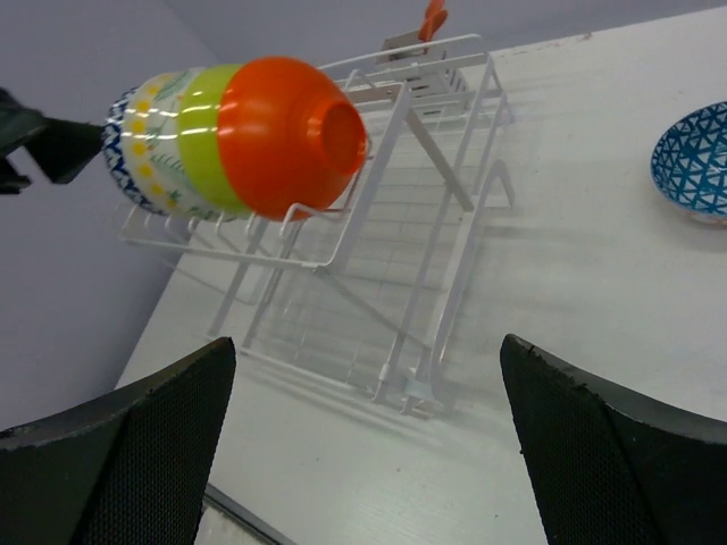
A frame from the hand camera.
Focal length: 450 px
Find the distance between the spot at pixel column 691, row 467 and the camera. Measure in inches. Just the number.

2.4

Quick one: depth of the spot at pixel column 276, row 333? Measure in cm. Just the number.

63.6

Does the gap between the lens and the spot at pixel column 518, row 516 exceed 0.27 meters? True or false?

True.

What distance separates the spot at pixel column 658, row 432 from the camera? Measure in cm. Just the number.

6.8

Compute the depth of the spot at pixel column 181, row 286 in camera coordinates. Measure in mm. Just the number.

816

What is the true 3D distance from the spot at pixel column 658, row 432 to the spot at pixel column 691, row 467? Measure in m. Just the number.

0.008

